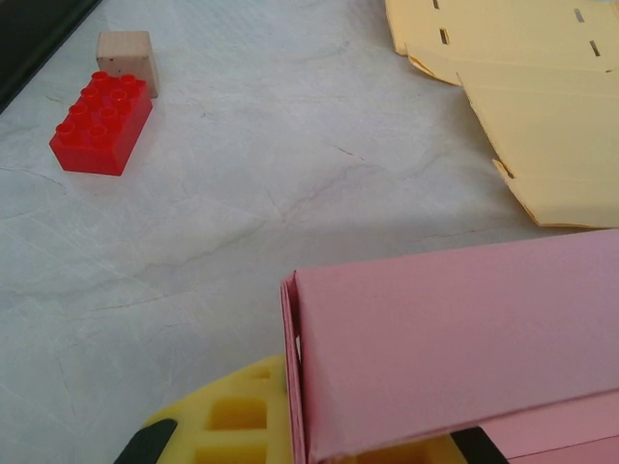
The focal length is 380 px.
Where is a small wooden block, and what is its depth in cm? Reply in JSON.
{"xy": [126, 53], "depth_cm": 22.6}
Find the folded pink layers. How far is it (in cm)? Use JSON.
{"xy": [455, 330], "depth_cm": 6.5}
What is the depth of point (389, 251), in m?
0.20
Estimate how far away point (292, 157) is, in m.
0.23
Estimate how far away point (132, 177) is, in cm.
20.9
